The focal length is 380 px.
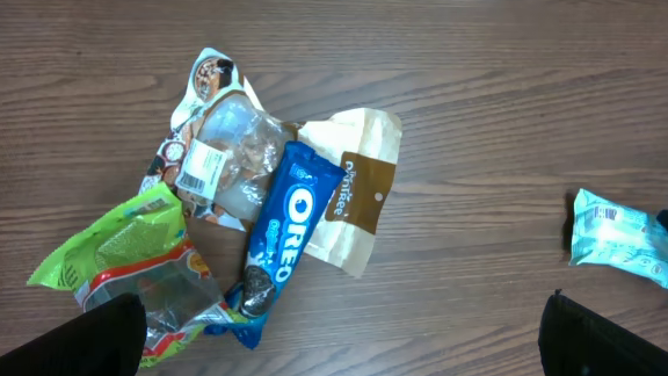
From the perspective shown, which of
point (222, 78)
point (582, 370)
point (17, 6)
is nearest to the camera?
point (582, 370)

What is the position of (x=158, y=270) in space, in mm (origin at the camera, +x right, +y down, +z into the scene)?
(-150, 71, 323)

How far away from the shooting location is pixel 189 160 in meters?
0.335

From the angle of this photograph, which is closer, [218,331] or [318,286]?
[218,331]

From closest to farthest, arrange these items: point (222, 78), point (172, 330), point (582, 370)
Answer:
1. point (582, 370)
2. point (172, 330)
3. point (222, 78)

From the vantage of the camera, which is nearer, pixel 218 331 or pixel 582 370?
pixel 582 370

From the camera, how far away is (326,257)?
0.369 metres

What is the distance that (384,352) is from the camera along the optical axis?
1.286 feet

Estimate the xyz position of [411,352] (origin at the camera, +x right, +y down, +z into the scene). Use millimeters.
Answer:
(81, 173, 396)

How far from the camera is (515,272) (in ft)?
1.363

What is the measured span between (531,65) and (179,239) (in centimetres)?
42.4

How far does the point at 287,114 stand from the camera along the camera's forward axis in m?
0.387

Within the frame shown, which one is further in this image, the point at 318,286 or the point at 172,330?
the point at 318,286

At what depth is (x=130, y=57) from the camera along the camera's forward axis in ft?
1.202

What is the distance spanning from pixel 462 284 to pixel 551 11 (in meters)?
0.336

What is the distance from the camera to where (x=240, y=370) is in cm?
37.1

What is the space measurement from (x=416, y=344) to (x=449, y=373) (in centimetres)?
4.9

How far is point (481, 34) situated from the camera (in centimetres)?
42.0

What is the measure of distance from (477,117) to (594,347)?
0.380 metres

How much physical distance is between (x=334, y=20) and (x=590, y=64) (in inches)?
12.22

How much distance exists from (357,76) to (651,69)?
369mm

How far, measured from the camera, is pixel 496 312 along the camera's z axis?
0.411m

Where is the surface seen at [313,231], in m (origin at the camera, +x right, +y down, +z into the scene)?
(-0.018, 0.039, 0.337)
